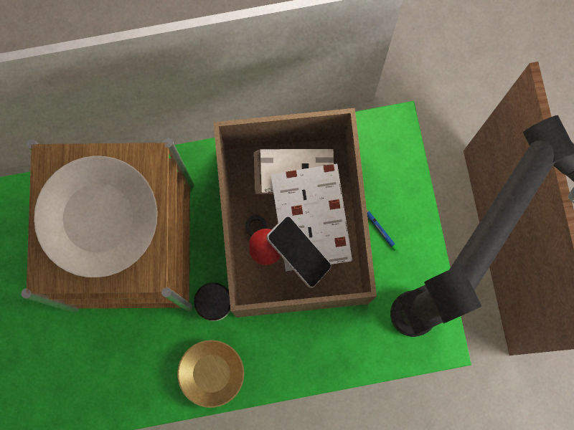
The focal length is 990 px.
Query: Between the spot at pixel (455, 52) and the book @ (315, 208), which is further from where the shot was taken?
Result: The spot at pixel (455, 52).
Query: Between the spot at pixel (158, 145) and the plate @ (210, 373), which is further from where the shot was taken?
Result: The plate @ (210, 373).
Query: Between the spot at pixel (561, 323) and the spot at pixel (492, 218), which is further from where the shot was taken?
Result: The spot at pixel (561, 323).
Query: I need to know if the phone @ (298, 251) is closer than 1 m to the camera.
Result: No.
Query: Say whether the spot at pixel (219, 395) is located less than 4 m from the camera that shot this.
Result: Yes.
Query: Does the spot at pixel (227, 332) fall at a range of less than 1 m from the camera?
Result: No.
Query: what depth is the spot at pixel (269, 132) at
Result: 2.18 m.
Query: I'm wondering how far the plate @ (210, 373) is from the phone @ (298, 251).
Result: 0.37 m.
